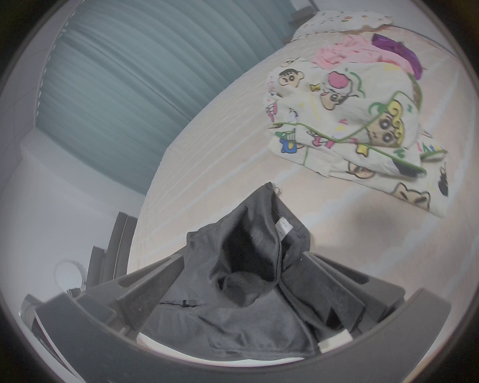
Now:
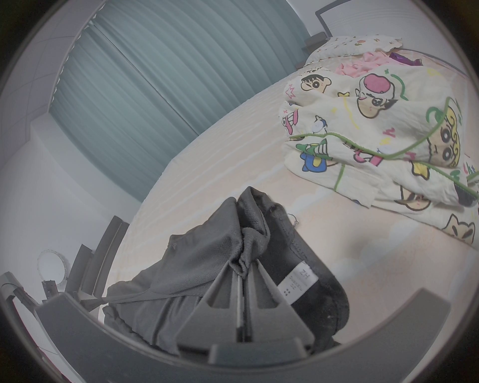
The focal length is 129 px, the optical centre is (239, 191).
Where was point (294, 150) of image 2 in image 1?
[275, 136]
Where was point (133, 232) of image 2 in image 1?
[145, 222]
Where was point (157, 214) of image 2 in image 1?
[166, 200]
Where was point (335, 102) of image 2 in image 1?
[304, 96]
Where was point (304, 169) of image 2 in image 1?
[282, 151]
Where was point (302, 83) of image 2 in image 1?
[279, 78]
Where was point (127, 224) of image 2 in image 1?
[134, 217]
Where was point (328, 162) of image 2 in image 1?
[297, 146]
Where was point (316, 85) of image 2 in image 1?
[292, 79]
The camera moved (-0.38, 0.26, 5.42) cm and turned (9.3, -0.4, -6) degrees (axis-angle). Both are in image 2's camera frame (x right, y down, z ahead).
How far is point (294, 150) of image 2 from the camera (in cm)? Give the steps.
Match in image 1: (275, 136)
Lens distortion: small
Without the rotation = (275, 136) rotated by (-9.3, 0.4, 6) degrees = (278, 163)
Shift in x = 278 - 294 = -16 px
Pixels from centre = 278 - 239 = 39 px
Depth = (focal length · move right - pixels from centre · move ahead) / shift = (129 · (-0.38) - 39 · 5.42) / (-16) = (-49.02 - 211.38) / (-16) = -260.4 / (-16) = 16.3 cm
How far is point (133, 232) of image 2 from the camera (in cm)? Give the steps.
Match in image 1: (145, 222)
Lens distortion: too large to triangulate
Depth by eye ≈ 48.4 cm
